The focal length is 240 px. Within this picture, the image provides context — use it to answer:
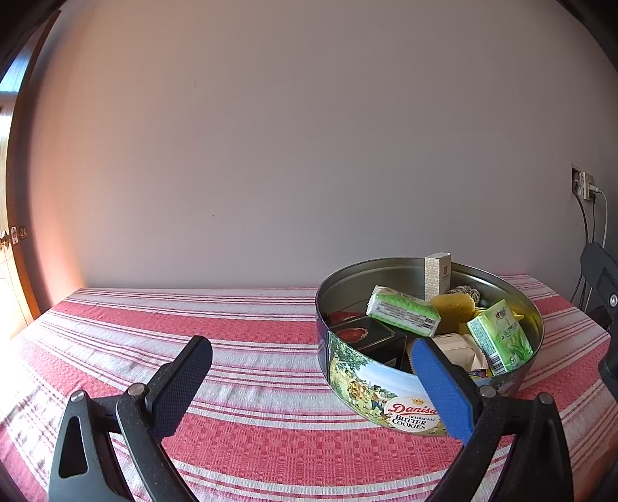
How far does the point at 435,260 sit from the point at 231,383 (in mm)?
285

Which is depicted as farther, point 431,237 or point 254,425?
point 431,237

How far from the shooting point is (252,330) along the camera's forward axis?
0.911 feet

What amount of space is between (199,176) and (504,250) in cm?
58.2

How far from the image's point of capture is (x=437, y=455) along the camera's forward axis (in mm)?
103

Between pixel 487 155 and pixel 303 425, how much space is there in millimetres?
484

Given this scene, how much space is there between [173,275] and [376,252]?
35.5 cm

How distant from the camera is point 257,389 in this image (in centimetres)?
18.6

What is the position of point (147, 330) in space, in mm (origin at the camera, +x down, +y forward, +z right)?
(103, 261, -217)

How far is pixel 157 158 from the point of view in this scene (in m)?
0.335

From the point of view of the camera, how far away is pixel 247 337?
265 mm

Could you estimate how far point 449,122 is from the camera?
1.042ft

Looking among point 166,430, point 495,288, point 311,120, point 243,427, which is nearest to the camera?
point 166,430

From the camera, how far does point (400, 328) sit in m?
0.188

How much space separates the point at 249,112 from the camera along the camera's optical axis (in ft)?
1.046

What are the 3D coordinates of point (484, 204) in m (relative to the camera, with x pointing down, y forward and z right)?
(-0.090, 0.355, 0.319)

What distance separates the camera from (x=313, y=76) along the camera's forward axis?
303 mm

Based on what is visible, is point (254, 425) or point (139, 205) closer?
point (254, 425)

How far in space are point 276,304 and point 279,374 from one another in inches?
5.53

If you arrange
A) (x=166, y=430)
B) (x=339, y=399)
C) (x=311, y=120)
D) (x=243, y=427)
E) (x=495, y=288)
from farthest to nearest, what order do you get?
(x=311, y=120), (x=495, y=288), (x=339, y=399), (x=243, y=427), (x=166, y=430)

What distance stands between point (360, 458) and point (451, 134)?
0.444 meters

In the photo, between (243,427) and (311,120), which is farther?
(311,120)

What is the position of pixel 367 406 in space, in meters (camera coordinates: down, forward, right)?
(0.111, 0.146, 0.043)
